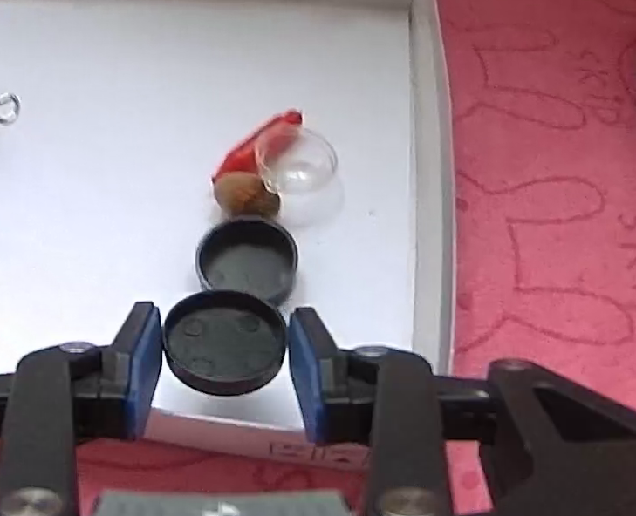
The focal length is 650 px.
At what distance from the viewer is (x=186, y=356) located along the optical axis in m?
0.153

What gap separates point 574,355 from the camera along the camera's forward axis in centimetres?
21.4

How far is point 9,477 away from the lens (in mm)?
61

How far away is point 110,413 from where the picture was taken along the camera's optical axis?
0.095 m

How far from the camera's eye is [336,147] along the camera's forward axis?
0.255 metres

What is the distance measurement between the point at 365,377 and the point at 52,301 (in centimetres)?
14.5

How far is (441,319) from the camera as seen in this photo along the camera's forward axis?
18.5cm

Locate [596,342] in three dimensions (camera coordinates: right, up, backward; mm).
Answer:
(100, -33, -216)

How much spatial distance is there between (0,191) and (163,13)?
125 mm

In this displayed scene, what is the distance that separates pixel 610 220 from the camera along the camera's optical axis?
0.807ft

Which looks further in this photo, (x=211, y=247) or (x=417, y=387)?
(x=211, y=247)

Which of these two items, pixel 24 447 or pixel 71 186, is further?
pixel 71 186

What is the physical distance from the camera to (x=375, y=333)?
8.43 inches

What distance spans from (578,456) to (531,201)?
19.4 cm

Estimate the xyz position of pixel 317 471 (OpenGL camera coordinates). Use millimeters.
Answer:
(1, -64, -188)

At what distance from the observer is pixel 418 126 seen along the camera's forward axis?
0.856ft

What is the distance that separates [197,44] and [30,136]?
3.51 inches

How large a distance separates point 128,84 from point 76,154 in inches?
1.75

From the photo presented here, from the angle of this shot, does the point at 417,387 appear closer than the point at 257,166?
Yes

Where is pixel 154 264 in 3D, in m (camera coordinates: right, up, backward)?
(-0.057, -0.003, -0.223)

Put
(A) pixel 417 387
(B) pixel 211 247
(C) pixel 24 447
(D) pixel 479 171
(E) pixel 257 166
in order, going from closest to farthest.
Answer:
(C) pixel 24 447, (A) pixel 417 387, (B) pixel 211 247, (E) pixel 257 166, (D) pixel 479 171

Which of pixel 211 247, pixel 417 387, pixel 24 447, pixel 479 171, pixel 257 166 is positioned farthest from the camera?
pixel 479 171

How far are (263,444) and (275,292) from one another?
2.20 inches
